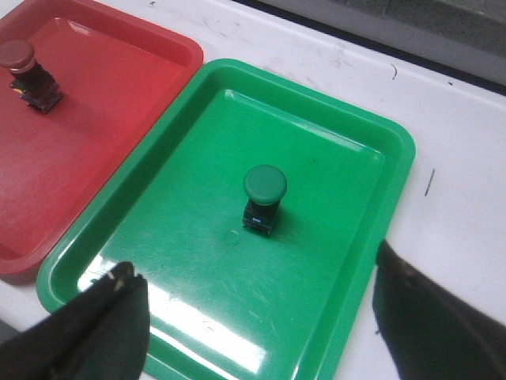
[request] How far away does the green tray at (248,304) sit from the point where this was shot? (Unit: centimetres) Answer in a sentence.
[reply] The distance between the lens and the green tray at (248,304) is 35.3 cm.
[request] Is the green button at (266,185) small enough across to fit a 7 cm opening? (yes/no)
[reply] Yes
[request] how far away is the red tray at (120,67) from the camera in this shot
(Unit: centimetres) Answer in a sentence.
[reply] In camera coordinates, the red tray at (120,67) has a depth of 49.0 cm.
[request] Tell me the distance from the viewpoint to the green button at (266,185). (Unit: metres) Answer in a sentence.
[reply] The camera is separated from the green button at (266,185) by 0.331 m.
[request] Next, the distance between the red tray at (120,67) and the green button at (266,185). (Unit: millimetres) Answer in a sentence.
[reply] The red tray at (120,67) and the green button at (266,185) are 279 mm apart.
